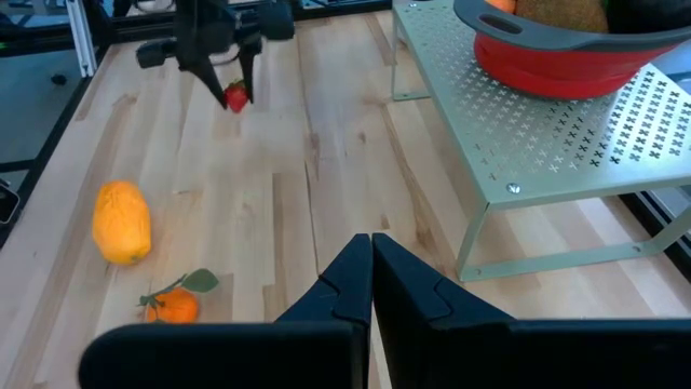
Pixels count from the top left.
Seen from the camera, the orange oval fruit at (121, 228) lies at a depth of 36.5 cm.
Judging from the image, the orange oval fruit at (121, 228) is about 9.6 cm long.
